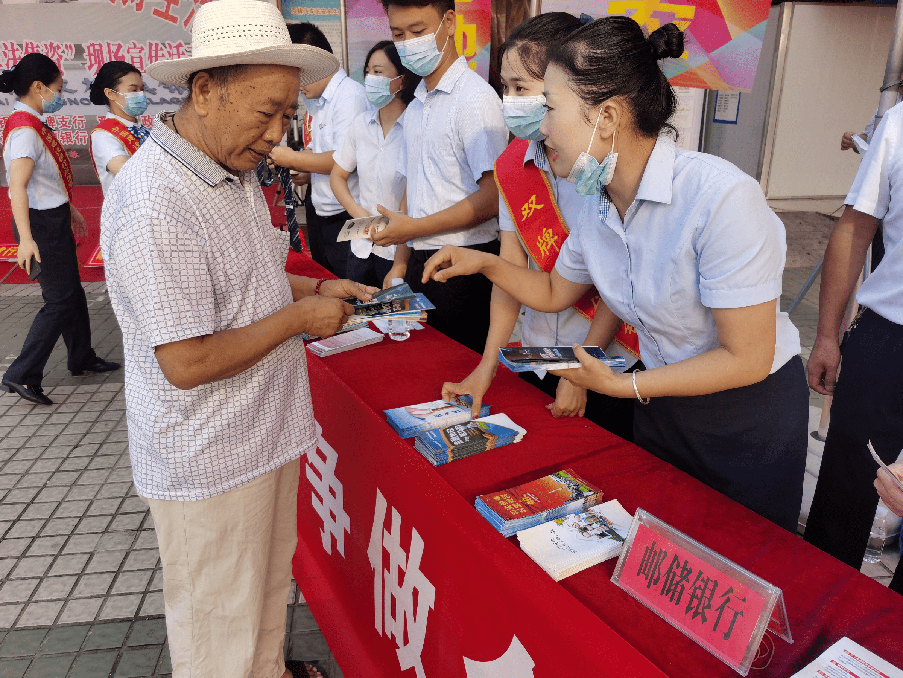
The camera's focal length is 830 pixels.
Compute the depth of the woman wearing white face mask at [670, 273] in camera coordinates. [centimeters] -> Somewhere near 141.4 cm.
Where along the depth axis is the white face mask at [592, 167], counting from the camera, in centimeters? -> It's 142.4 cm away.
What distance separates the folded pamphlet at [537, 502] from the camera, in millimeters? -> It's about 1342 mm away.
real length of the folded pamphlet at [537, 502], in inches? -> Best guess, 7.8 in.
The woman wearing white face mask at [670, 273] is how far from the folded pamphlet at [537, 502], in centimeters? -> Around 44.9 cm, point to point.
